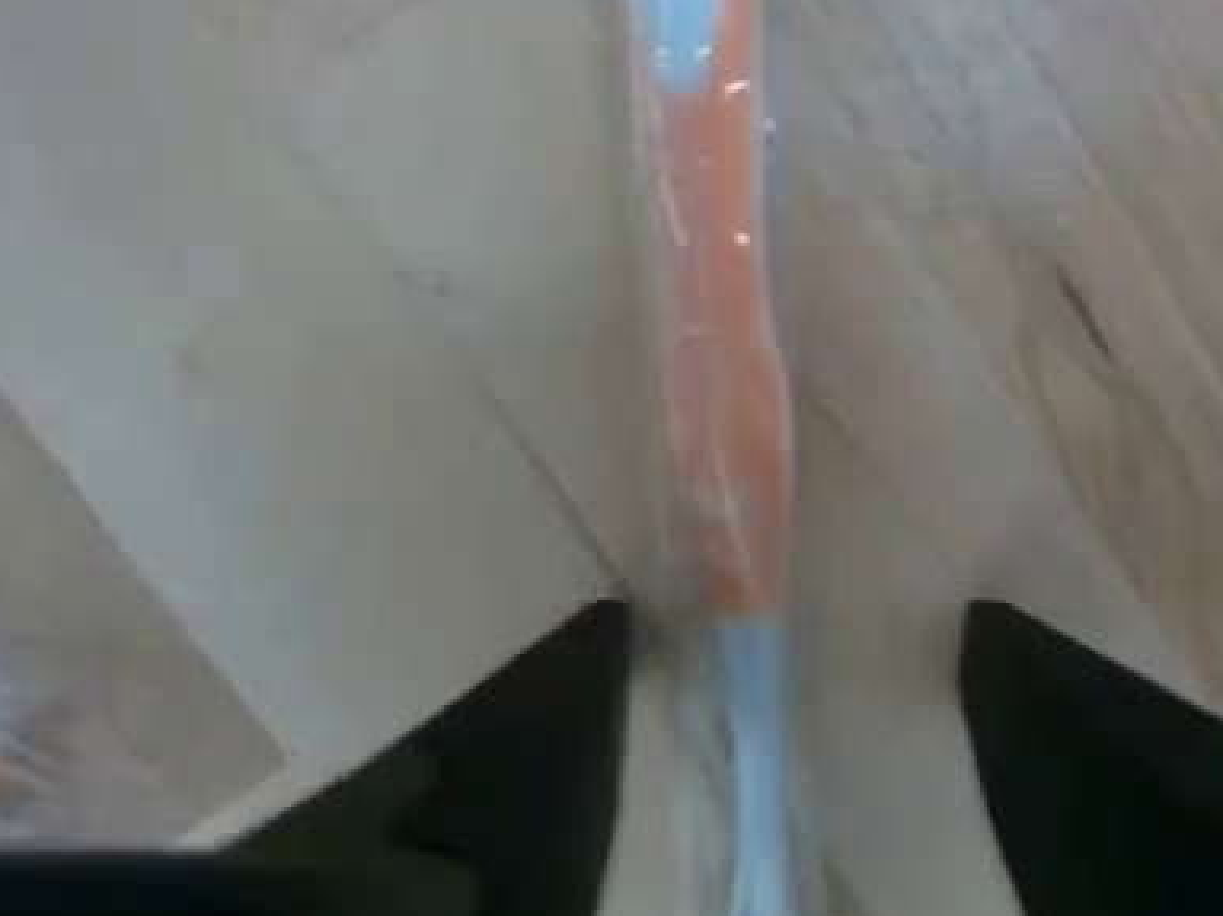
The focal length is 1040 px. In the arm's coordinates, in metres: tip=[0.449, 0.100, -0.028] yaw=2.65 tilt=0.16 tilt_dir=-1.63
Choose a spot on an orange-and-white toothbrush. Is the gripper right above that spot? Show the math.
Orange-and-white toothbrush: at (713, 435)
Spot straight below the gripper: (800, 643)
Gap right in the image ≈ -0.008 m
Gap up in the image ≈ 0.028 m
Image right, in the arm's axes = (cos(yaw), sin(yaw)) = (cos(2.65), sin(2.65)) = (-0.882, 0.472)
Image up, in the arm's axes = (-sin(yaw), cos(yaw)) = (-0.472, -0.882)
Move = gap right * image right + gap up * image up = -0.008 * (-0.882, 0.472) + 0.028 * (-0.472, -0.882) = (-0.006, -0.028) m
New position = tip + move = (0.449, 0.100) + (-0.006, -0.028) = (0.443, 0.072) m
Length of the move = sqrt((-0.006)^2 + (-0.028)^2) = 0.029 m
Lined up (within 0.02 m)? 0.029 >= 0.02, so no
